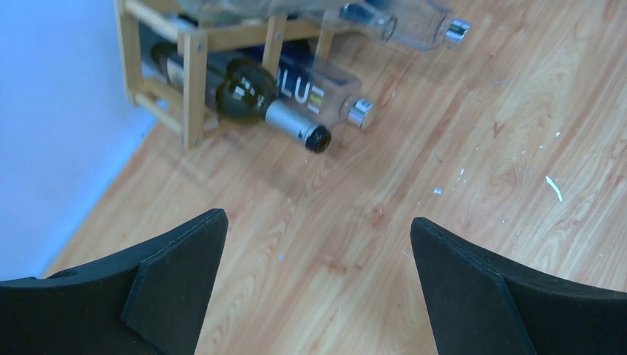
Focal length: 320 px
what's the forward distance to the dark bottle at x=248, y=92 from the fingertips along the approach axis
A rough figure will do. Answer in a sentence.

In the pointing direction, the distance still to close between the jaws and the dark bottle at x=248, y=92 is 8 inches.

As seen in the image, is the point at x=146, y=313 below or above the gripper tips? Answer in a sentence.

The point at x=146, y=313 appears below the gripper tips in the image.

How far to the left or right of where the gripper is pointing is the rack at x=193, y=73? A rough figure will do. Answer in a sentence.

To be in line with the rack at x=193, y=73, the fingertips should slide 5 inches left.

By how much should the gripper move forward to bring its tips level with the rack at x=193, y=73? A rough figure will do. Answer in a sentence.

Depth-wise, along the approach, the rack at x=193, y=73 lies in front of the fingers by 7 inches.

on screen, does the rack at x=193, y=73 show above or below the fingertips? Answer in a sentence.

In the image, the rack at x=193, y=73 is above the fingertips.

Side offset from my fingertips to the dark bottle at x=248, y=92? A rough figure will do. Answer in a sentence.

To be in line with the dark bottle at x=248, y=92, the fingertips should slide 3 inches left.

